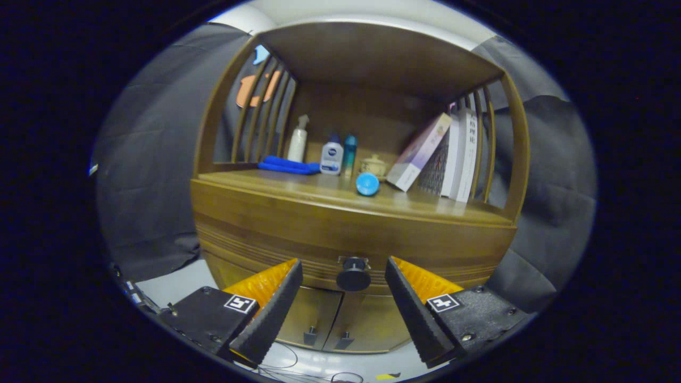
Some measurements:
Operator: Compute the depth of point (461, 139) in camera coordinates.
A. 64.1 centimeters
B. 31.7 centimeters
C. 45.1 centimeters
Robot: B.
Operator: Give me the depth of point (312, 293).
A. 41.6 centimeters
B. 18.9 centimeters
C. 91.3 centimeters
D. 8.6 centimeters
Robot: B.
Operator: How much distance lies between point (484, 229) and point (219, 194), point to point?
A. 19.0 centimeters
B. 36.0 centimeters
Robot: B.
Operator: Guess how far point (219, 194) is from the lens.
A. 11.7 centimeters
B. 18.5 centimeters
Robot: B.
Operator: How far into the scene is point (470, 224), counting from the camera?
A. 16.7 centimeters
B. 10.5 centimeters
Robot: A.
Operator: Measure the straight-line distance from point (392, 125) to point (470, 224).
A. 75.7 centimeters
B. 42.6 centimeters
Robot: B.
